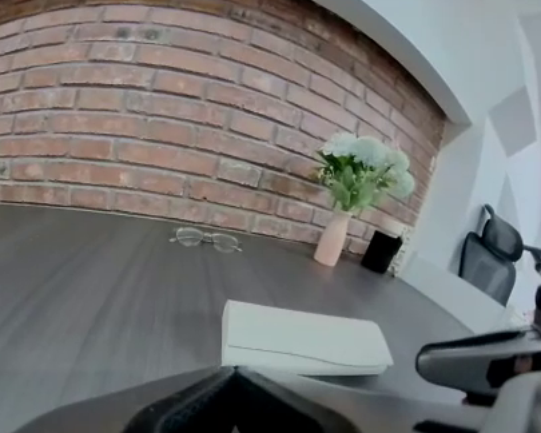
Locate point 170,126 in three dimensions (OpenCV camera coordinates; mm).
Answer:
(-217, -216, 422)

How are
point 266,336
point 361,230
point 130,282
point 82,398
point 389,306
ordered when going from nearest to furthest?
point 82,398, point 266,336, point 130,282, point 389,306, point 361,230

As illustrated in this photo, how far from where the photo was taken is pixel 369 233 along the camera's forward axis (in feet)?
2.356

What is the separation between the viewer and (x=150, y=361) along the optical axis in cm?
10.1

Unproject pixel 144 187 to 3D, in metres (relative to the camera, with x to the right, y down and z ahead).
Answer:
(-0.289, -0.080, 0.424)

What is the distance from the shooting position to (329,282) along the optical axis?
0.366 metres

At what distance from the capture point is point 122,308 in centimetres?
14.1

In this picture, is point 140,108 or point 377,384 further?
point 140,108

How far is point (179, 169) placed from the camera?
0.449 m

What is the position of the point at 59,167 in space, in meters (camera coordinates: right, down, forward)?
(-0.481, -0.150, 0.328)

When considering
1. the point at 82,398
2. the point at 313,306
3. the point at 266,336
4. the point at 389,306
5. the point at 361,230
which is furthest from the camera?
the point at 361,230

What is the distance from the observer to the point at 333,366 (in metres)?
0.139

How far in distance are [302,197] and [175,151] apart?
0.352m

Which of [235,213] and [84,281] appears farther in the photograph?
[235,213]

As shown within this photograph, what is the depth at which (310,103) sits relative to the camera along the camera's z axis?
1.759ft

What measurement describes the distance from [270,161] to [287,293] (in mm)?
357

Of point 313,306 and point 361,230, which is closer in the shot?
point 313,306

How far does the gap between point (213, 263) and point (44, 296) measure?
0.226 metres

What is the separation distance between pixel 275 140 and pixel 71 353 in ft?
1.808

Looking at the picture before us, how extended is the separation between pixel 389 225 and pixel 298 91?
434mm

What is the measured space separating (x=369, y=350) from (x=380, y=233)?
47.4 cm

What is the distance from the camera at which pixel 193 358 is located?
11.9 centimetres

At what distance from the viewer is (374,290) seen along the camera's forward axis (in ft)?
1.328
